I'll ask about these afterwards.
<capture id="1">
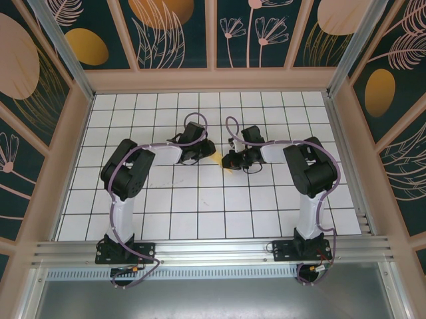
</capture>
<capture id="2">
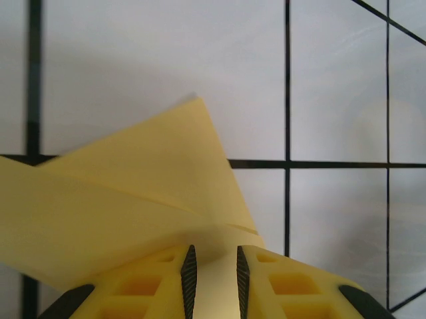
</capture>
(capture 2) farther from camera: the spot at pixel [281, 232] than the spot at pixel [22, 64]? yes
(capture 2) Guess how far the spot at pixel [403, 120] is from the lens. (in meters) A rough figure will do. 0.19 m
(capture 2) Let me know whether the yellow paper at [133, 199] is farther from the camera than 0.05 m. yes
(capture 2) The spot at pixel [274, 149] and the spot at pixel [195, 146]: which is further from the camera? the spot at pixel [274, 149]
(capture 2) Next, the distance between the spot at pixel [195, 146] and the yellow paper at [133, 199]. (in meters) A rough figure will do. 0.03 m
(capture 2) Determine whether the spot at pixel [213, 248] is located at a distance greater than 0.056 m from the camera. yes
